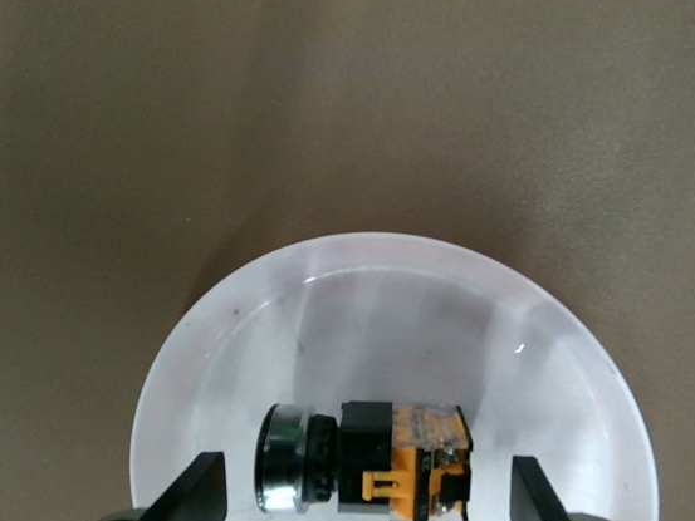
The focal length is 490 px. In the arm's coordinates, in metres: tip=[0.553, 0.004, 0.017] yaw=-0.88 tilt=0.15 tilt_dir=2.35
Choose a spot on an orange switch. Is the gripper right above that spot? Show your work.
Orange switch: at (372, 477)
Going straight down, the gripper lands at: (373, 467)
Gap right in the image: about 0.003 m
Gap up in the image: about 0.004 m
Image right, in the arm's axes = (cos(yaw), sin(yaw)) = (cos(-0.88), sin(-0.88)) = (0.637, -0.771)
Image up, in the arm's axes = (-sin(yaw), cos(yaw)) = (0.771, 0.637)
Move = gap right * image right + gap up * image up = 0.003 * (0.637, -0.771) + 0.004 * (0.771, 0.637) = (0.005, 0.000) m
Goal = tip + move = (0.553, 0.004) + (0.005, 0.000) = (0.558, 0.004) m
Distance to move = sqrt(0.005^2 + 0.000^2) = 0.005 m
Lined up (within 0.02 m)? 0.005 < 0.02, so yes
